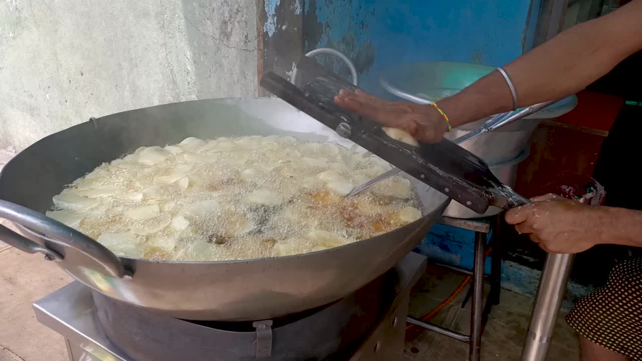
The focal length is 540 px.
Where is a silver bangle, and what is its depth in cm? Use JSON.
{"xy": [509, 86], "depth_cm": 86.2}
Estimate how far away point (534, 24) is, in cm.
128.9
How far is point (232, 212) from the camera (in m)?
0.79
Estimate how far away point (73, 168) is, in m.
0.88
